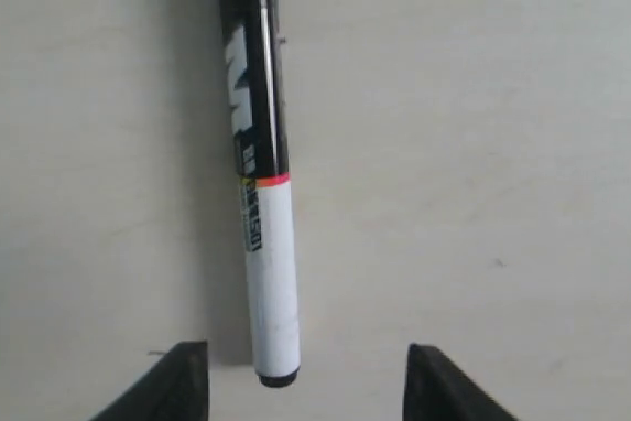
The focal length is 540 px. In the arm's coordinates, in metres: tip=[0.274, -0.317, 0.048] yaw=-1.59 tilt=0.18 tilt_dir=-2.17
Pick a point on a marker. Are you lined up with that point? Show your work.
Marker: at (272, 285)
Spot straight below the gripper: (291, 283)
Error right in the image ≈ -0.006 m
Error up in the image ≈ 0.000 m
Image right, in the arm's axes = (cos(yaw), sin(yaw)) = (cos(-1.59), sin(-1.59)) = (-0.019, -1.000)
Image up, in the arm's axes = (-sin(yaw), cos(yaw)) = (1.000, -0.019)
Move = error right × image right + error up × image up = -0.006 × (-0.019, -1.000) + 0.000 × (1.000, -0.019) = (0.000, 0.006) m
Goal = tip + move = (0.274, -0.317) + (0.000, 0.006) = (0.274, -0.311) m
Distance to move = √(0.000² + 0.006²) = 0.006 m
Lined up (within 0.02 m)? 0.006 < 0.02, so yes
